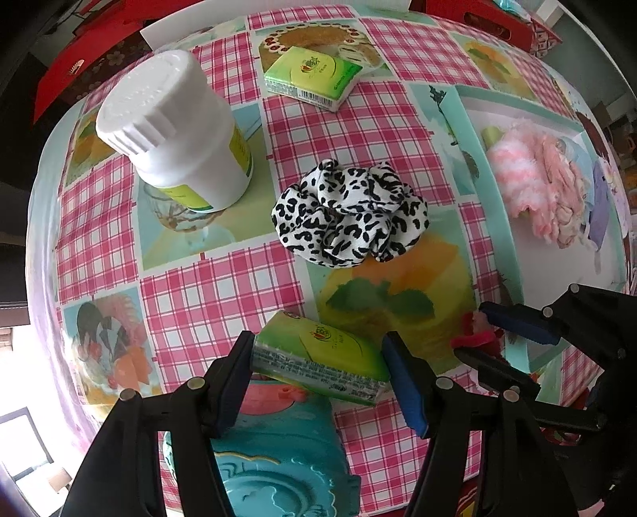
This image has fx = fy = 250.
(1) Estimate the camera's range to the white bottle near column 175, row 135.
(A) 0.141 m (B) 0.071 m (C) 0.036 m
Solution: (B) 0.071 m
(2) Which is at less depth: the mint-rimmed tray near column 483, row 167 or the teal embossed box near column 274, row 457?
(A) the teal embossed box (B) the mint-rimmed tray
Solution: (A) the teal embossed box
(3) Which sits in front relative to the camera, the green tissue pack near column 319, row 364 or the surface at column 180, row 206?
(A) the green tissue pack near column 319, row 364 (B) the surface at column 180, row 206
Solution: (A) the green tissue pack near column 319, row 364
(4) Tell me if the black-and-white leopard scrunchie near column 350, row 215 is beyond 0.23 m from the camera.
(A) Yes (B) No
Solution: (B) No
